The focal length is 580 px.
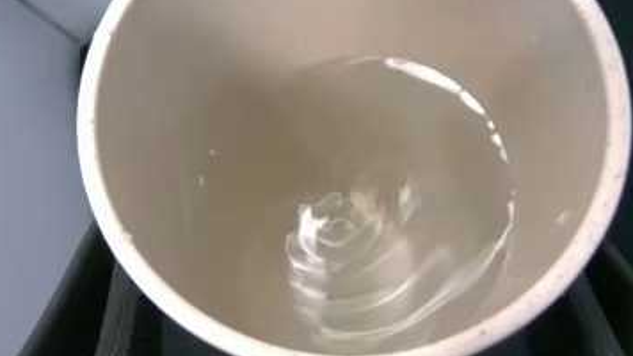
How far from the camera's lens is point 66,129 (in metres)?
0.45

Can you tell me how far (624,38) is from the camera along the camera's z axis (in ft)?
1.19

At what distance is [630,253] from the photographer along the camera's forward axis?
1.062ft

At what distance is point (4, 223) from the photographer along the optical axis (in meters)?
0.35

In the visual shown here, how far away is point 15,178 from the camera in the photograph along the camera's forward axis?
14.87 inches

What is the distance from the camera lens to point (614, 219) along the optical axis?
0.33 meters

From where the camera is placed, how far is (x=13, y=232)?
1.175 ft

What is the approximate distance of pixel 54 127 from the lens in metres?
0.43

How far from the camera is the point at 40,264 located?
1.210 ft
